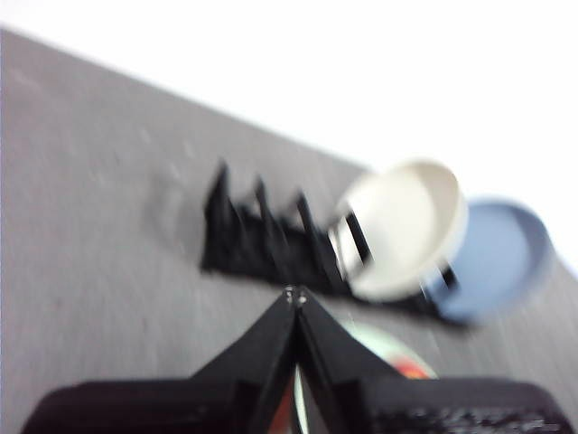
1. From the camera, how far is the rack at column 263, row 245?
about 53.4 cm
2. Please tell me the depth of the spot at pixel column 157, row 238 as seen from the camera.
about 47.4 cm
3. what is distance of the spot at pixel column 23, row 80 to the camera
about 59.5 cm
4. Given the spot at pixel column 327, row 420 and the spot at pixel column 361, row 107, return the one farther from the camera.
the spot at pixel column 361, row 107
5. Measure the rack at column 263, row 245 to the spot at pixel column 509, row 305, straight line.
about 32.7 cm
